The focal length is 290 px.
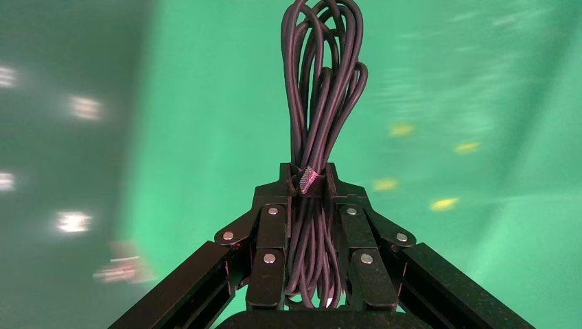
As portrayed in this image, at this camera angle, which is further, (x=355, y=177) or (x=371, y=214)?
(x=355, y=177)

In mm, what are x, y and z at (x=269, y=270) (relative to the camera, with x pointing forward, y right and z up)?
(88, -5, -32)

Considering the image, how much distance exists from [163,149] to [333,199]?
181 mm

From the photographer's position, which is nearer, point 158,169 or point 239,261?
point 239,261

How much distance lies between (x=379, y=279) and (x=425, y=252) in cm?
2.4

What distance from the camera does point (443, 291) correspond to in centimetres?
8.5

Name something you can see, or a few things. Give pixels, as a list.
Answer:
- data cable [319, 82]

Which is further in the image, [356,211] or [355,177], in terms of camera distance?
[355,177]

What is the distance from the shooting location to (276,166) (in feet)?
0.891

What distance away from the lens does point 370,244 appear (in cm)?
9.9

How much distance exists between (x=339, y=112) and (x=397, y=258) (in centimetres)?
7.4

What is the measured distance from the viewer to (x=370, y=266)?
8.9 centimetres

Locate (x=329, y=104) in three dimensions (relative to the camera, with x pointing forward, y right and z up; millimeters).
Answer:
(138, 20, 28)

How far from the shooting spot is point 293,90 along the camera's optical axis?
14.2 centimetres

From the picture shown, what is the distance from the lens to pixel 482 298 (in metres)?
0.081

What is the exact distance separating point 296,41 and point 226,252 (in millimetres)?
99

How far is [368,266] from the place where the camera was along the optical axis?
0.292 feet

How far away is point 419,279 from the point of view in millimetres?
94
